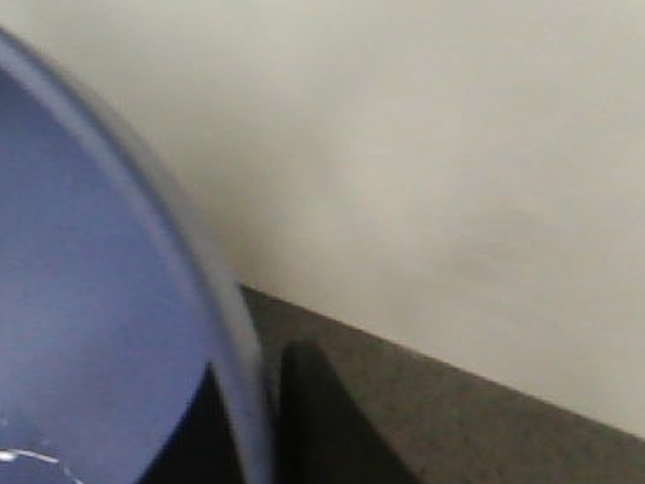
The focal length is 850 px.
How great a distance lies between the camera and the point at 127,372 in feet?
0.493

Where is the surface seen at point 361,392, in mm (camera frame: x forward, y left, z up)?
(392, -17, -68)

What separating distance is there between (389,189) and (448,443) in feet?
0.372

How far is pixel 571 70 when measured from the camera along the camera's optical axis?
0.303 metres

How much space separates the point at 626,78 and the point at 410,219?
0.351 ft

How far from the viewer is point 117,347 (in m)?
0.150

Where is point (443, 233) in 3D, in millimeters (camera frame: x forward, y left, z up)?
(367, -51, 4)

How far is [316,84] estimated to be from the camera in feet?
1.098

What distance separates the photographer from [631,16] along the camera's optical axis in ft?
0.933

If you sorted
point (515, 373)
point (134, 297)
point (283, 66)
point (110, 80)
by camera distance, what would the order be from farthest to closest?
point (515, 373), point (110, 80), point (283, 66), point (134, 297)

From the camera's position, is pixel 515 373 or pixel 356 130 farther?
pixel 515 373

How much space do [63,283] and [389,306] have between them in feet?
0.873

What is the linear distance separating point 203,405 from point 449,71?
242 millimetres

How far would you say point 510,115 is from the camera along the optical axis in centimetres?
32.1

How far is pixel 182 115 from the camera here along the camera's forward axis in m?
0.366

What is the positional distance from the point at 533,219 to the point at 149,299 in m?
0.234

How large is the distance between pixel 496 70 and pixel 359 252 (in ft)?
0.374

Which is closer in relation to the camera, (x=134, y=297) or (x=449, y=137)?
(x=134, y=297)

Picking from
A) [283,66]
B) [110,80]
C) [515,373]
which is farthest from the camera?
[515,373]

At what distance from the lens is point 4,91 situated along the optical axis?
13.9 cm

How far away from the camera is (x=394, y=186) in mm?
358

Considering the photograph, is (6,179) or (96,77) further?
(96,77)

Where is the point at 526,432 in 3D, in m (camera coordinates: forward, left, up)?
(0.388, -0.089, -0.083)
